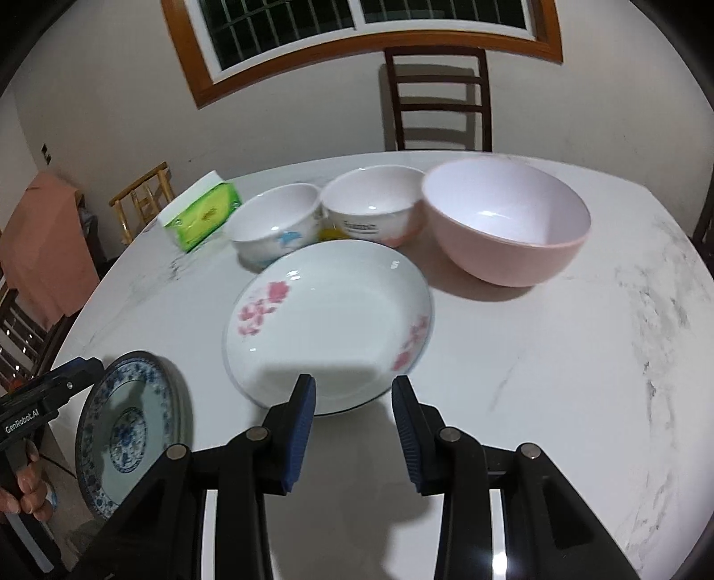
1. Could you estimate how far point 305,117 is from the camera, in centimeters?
90 centimeters.
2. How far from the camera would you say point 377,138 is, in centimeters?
94 centimeters.
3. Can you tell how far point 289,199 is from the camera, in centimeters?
32 centimeters.
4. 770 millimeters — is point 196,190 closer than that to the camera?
Yes.
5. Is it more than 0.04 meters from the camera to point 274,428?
Yes.
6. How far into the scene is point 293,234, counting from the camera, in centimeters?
25 centimeters.
